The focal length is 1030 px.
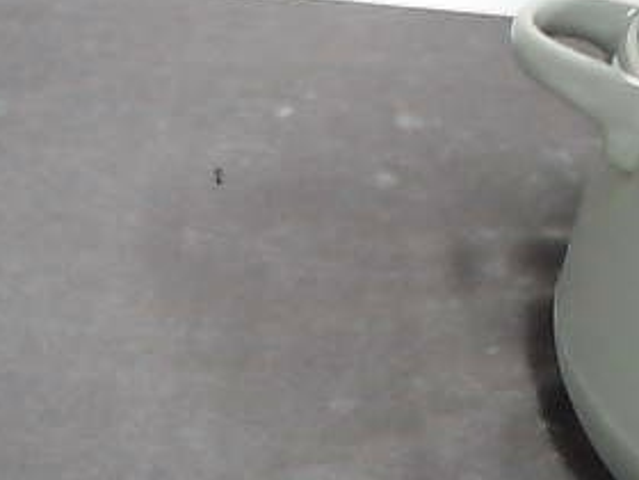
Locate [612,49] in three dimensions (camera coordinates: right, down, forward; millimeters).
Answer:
(91, -59, 323)

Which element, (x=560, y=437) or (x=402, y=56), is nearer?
(x=560, y=437)

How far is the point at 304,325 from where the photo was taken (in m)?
0.376

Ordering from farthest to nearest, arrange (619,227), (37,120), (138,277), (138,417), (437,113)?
1. (437,113)
2. (37,120)
3. (138,277)
4. (138,417)
5. (619,227)

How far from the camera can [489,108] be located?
58.4 centimetres

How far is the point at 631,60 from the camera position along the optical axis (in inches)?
11.23

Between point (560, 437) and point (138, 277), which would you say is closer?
point (560, 437)

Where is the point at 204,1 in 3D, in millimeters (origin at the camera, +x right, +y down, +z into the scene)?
(-76, -157, 698)

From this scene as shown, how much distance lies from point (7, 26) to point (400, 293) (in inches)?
13.26

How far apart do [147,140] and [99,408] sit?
0.203 metres

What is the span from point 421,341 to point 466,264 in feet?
0.210

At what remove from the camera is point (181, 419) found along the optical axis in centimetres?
32.3

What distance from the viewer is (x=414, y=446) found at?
32.2cm

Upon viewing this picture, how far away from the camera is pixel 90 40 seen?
61.3 cm

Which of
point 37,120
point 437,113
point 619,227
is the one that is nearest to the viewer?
point 619,227

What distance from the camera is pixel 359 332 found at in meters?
0.376

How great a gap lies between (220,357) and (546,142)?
0.866 feet

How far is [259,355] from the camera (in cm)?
35.7

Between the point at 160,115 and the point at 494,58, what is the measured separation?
0.236 m

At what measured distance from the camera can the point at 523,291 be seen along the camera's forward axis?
412 millimetres

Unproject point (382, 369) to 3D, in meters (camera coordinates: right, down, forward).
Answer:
(0.022, 0.045, 0.357)

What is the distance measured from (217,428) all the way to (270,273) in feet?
0.318

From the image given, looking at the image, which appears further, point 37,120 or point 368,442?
point 37,120
